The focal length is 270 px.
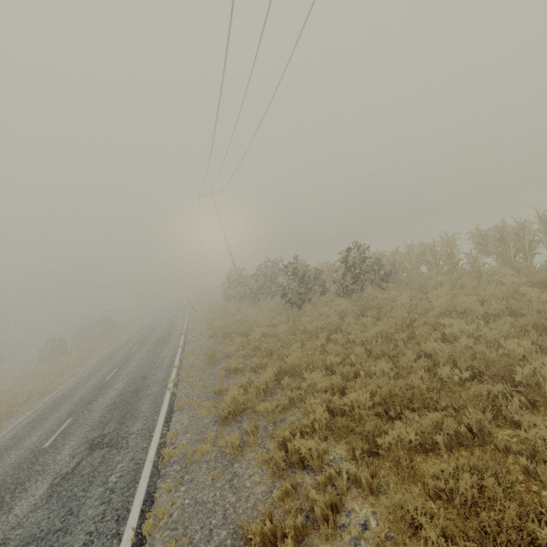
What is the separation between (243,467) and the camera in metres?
5.04

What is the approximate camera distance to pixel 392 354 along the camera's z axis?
692 centimetres

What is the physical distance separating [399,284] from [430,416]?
367 inches

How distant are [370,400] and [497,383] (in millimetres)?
2216

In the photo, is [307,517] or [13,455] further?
[13,455]

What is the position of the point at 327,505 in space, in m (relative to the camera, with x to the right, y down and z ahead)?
(0.71, 3.05, 3.60)

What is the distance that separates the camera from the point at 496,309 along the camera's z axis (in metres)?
7.14

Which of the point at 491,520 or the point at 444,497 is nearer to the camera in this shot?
the point at 491,520

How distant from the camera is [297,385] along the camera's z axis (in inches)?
279

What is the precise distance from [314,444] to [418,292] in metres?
9.49

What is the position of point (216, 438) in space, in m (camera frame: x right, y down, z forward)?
(-1.28, 3.72, 6.18)

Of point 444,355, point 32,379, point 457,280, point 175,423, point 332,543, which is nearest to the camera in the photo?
point 332,543

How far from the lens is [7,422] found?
44.2 feet

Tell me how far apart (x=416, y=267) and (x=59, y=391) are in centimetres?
2101

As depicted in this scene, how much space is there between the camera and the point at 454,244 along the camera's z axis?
15375 mm

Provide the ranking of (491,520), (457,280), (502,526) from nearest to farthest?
1. (502,526)
2. (491,520)
3. (457,280)

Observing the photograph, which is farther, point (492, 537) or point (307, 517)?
point (307, 517)

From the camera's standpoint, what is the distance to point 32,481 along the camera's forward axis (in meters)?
6.54

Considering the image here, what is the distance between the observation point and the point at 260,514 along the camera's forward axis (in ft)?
13.1
